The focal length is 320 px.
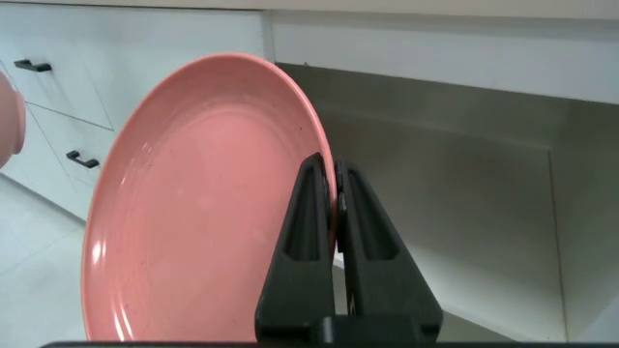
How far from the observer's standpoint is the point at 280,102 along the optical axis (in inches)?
5.51

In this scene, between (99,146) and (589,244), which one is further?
(99,146)

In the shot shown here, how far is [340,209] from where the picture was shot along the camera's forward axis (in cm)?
9.6

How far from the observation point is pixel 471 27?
0.225 m

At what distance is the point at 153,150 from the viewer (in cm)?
18.5

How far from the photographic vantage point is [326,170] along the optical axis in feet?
0.349

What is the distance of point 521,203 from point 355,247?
0.538m

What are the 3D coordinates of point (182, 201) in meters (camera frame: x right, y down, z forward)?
(-0.069, 0.014, 0.173)

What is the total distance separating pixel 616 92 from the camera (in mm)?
209

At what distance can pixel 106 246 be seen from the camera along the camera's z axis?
0.183 meters

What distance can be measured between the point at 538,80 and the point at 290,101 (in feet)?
0.664

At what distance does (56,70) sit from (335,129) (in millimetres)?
586

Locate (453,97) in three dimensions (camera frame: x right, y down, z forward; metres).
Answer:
(0.324, -0.175, 0.700)

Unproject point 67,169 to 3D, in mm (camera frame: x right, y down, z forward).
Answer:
(-719, -18, 934)

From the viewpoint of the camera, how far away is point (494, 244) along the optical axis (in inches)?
17.76

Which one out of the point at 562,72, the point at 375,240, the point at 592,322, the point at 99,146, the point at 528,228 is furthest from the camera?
the point at 99,146

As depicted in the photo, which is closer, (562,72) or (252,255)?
(252,255)

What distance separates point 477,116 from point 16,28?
95.5 centimetres

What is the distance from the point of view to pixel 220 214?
0.159m

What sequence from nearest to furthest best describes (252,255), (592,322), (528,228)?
1. (252,255)
2. (592,322)
3. (528,228)

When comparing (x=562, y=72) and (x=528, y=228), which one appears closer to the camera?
(x=562, y=72)

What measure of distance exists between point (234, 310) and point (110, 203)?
0.340 ft

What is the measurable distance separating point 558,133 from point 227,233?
71.2cm
